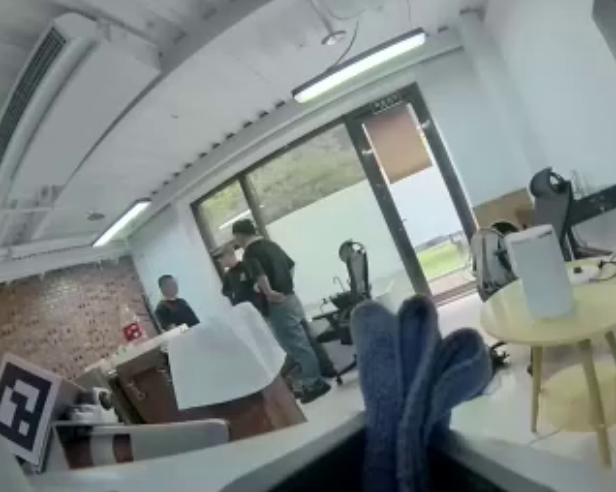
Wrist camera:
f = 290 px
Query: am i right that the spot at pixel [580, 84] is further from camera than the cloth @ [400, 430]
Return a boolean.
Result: true
